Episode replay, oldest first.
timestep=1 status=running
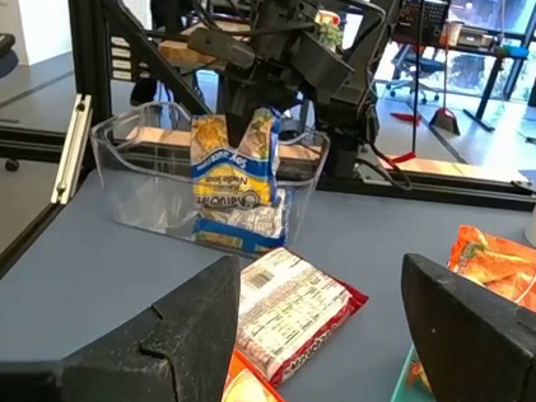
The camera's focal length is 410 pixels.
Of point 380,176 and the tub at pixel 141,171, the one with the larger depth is point 380,176.
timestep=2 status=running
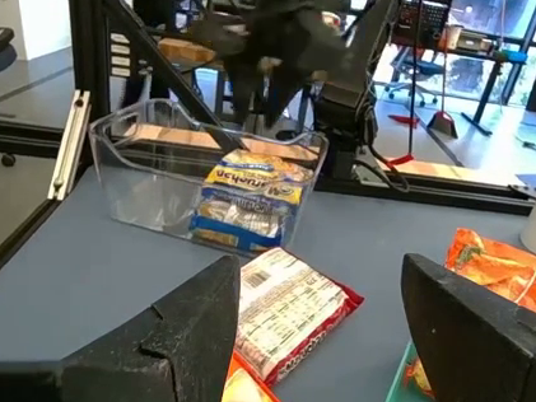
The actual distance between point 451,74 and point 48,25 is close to 363.4 cm.
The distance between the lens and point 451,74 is 407.1 cm.
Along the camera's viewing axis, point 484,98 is 402.1 cm out.
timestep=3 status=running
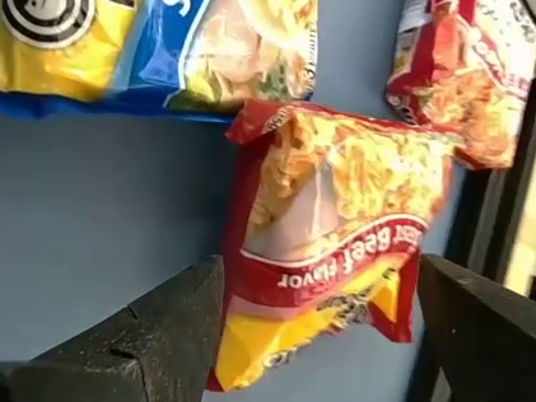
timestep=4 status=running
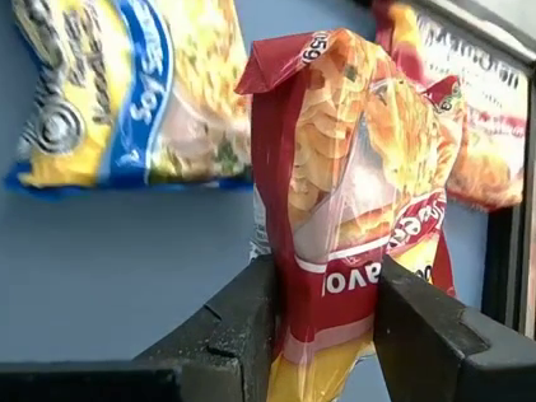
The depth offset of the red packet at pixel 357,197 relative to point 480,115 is -16.8 cm.
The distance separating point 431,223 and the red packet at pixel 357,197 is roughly 3.5 cm.
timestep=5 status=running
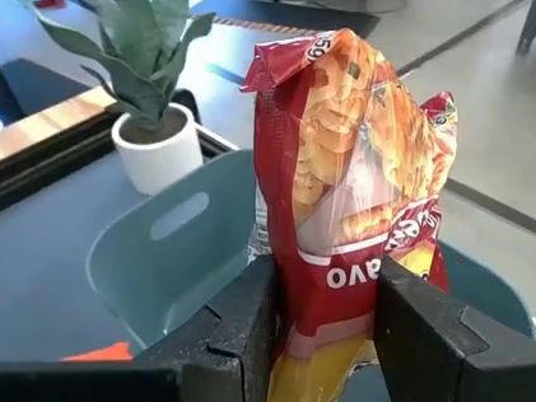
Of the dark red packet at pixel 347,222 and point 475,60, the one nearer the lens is the dark red packet at pixel 347,222.
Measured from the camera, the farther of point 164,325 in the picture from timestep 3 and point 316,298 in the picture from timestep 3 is point 316,298 in the picture from timestep 3.
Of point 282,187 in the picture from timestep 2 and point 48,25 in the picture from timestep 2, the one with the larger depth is point 48,25 in the picture from timestep 2.
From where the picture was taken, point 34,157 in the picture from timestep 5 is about 56.1 cm away.
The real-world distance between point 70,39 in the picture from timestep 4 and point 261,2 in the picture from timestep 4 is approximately 11.8 cm.
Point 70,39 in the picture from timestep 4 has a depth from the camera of 18.3 cm.
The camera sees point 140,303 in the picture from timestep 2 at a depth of 38.5 cm.
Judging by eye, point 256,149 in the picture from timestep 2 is 52.7 cm from the camera.
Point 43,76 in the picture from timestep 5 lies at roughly 251.2 cm from the camera.
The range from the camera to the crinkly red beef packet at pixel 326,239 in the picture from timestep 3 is 13.7 cm.
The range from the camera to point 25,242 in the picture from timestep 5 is 47.5 cm.
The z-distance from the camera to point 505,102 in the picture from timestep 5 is 216.4 cm.
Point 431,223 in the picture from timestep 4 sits 11.0 cm from the camera.
